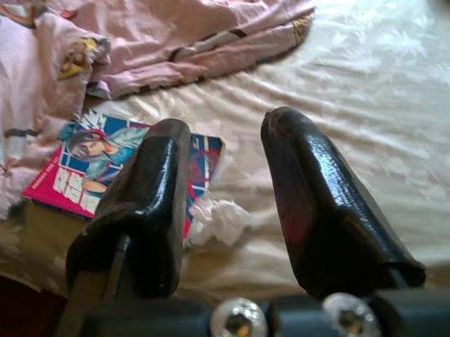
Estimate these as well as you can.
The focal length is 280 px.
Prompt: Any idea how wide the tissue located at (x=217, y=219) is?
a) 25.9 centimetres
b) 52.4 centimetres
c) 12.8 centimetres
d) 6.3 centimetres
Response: d

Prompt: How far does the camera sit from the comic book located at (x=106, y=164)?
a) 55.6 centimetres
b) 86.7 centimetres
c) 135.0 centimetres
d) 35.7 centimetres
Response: d

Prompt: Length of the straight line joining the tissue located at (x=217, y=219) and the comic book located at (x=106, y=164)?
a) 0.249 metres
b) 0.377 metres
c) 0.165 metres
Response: c

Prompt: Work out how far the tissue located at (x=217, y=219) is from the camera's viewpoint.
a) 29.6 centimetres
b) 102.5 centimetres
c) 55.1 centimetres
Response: a

